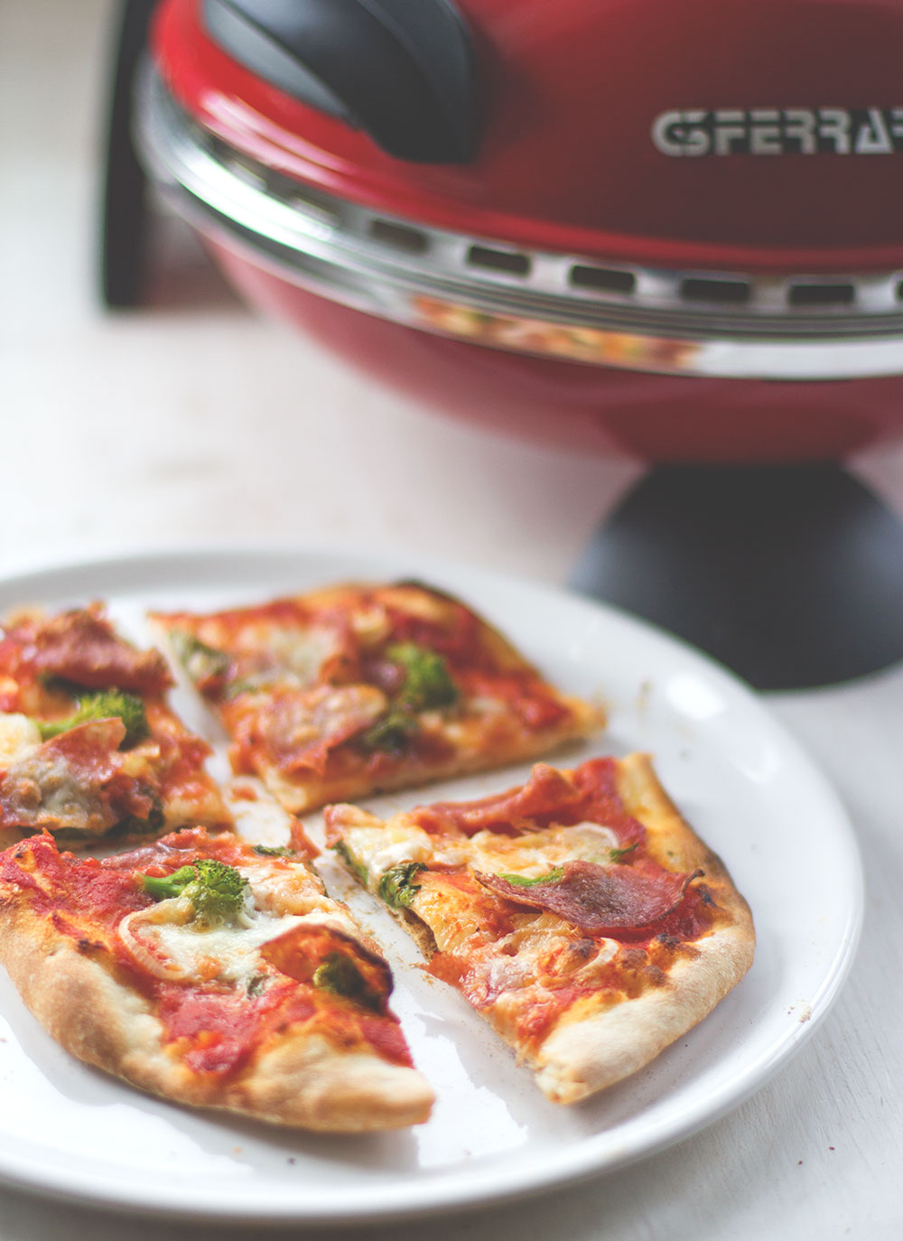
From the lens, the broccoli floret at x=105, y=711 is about 0.60 meters away.
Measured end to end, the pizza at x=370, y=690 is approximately 0.13 meters.
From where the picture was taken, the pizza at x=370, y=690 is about 0.63 meters away.
